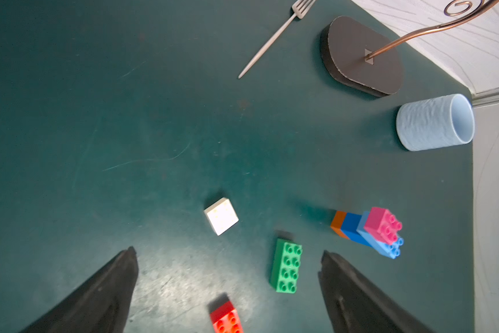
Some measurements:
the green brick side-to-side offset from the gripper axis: 8.3cm right
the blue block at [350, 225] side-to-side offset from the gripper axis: 18.7cm right
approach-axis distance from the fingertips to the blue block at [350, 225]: 16.0cm
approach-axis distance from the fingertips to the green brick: 12.5cm
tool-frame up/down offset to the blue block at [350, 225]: 13.9cm down
